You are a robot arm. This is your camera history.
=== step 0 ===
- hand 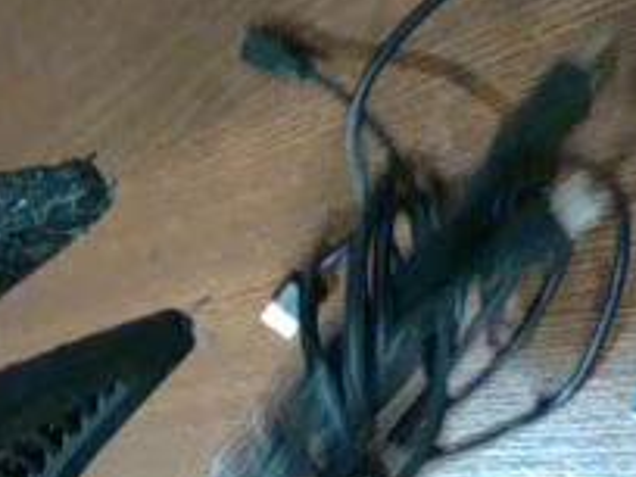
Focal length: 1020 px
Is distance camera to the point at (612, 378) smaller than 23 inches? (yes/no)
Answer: yes
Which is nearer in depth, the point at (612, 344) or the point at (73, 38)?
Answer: point at (612, 344)
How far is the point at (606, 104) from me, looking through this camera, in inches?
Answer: 9.5
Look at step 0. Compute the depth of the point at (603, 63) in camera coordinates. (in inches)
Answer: 9.4
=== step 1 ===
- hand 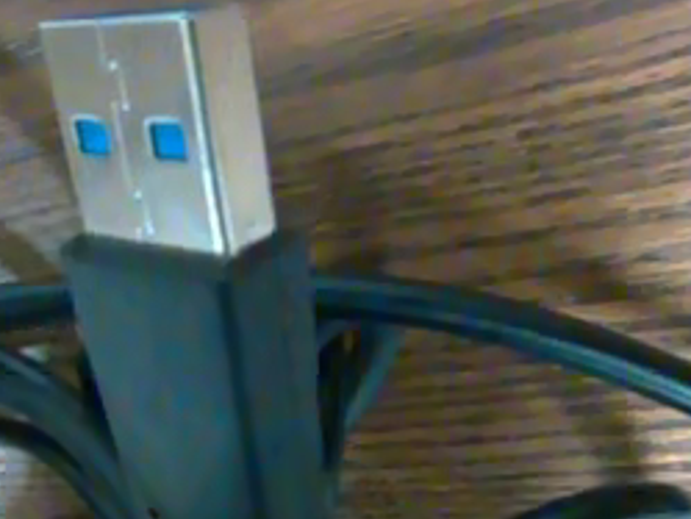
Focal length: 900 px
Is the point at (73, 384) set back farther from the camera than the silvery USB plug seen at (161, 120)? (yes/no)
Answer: yes
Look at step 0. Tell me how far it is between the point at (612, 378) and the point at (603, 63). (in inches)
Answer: 3.2
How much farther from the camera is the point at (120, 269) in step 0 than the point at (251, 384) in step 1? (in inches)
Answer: 15.1
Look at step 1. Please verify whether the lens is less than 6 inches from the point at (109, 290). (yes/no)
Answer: yes
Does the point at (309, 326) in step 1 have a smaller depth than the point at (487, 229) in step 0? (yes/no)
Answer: yes
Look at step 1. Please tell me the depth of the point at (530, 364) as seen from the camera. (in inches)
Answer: 3.3
